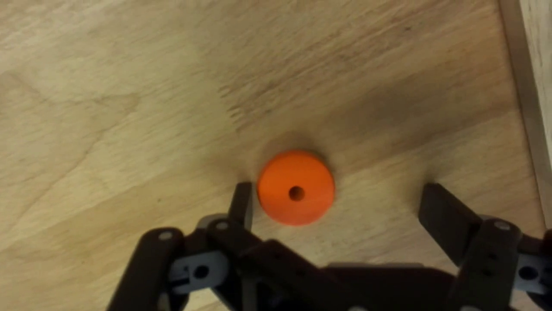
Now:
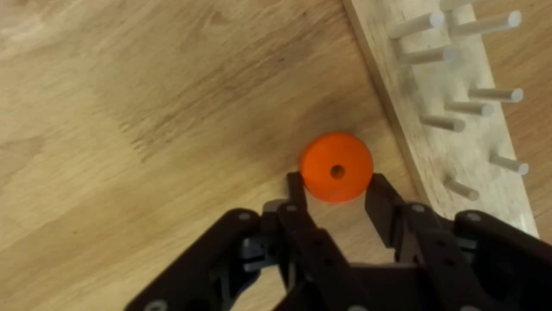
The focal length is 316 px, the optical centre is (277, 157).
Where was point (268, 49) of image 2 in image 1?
[394, 15]
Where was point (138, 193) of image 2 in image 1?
[228, 165]
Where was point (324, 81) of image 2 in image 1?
[453, 58]
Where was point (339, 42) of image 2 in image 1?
[479, 12]
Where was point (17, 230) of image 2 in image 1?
[103, 190]
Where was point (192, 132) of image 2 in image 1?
[294, 104]
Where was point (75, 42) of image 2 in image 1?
out of view
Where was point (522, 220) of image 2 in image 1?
out of view
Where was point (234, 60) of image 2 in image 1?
[354, 25]
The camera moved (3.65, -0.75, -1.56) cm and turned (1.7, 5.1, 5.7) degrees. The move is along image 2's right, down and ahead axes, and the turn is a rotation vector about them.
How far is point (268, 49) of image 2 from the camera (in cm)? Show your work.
Same point in image 1: (394, 15)
Lens distortion: small
Corrected for the turn = (394, 15) rotated by (-1.7, -5.1, -5.7) degrees = (348, 21)
Disparity in x = 348 - 268 = 80 px
Pixels from centre = 348 - 277 = 71 px
Depth = (focal length × move right - pixels from centre × move ahead) / disparity = (316 × 3.65 - 71 × (-1.56)) / 80 = (1153.4 - (-110.76)) / 80 = 1264.16 / 80 = 15.8 cm
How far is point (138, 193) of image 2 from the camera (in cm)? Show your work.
Same point in image 1: (228, 165)
Lens distortion: small
Corrected for the turn = (228, 165) rotated by (-1.7, -5.1, -5.7) degrees = (200, 181)
Disparity in x = 200 - 138 = 62 px
Pixels from centre = 200 - 277 = -77 px
Depth = (focal length × move right - pixels from centre × move ahead) / disparity = (316 × 3.65 - (-77) × (-1.56)) / 62 = (1153.4 - 120.12) / 62 = 1033.28 / 62 = 16.7 cm
